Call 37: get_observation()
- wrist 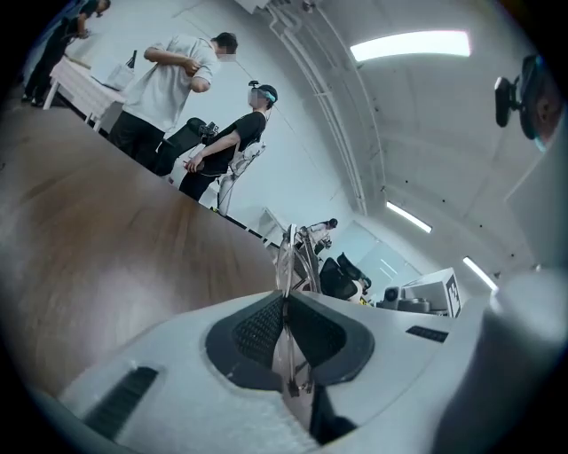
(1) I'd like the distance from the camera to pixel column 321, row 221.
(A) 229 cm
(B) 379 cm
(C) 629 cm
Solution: (B) 379 cm
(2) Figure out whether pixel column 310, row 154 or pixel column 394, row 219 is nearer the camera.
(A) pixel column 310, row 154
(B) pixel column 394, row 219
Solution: (A) pixel column 310, row 154
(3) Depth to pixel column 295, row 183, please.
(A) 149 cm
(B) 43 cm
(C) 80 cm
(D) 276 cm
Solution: (D) 276 cm
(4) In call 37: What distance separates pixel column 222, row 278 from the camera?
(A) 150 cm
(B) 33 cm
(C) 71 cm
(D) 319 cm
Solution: (B) 33 cm
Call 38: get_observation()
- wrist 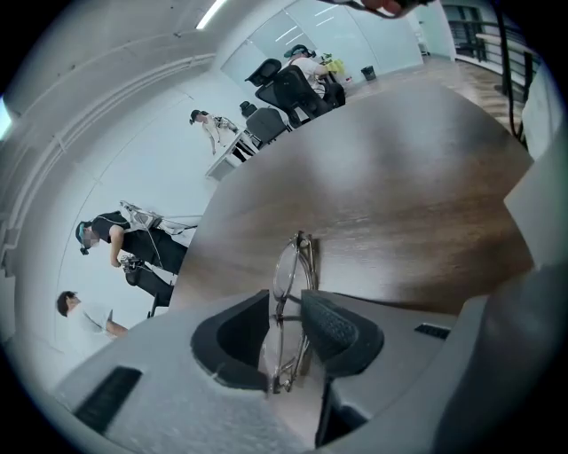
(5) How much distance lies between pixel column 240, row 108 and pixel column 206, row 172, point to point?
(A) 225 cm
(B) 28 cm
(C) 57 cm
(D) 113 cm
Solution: (A) 225 cm
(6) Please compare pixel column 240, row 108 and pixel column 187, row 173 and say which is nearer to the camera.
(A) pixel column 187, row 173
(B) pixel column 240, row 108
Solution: (A) pixel column 187, row 173
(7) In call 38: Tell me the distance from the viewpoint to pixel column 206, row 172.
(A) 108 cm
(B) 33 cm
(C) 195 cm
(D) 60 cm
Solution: (C) 195 cm
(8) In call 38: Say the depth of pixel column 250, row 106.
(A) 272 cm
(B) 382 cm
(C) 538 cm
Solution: (A) 272 cm
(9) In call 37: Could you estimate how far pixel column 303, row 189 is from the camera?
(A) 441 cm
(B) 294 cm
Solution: (B) 294 cm
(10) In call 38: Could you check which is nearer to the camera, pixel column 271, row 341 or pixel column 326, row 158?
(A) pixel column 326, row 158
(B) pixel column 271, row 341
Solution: (B) pixel column 271, row 341
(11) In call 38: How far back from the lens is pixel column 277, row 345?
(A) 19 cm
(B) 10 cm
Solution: (B) 10 cm
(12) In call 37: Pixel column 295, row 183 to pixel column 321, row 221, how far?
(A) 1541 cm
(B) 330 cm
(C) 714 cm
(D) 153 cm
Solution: (D) 153 cm
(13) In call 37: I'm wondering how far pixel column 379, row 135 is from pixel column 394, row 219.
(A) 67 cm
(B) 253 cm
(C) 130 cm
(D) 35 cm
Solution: (B) 253 cm
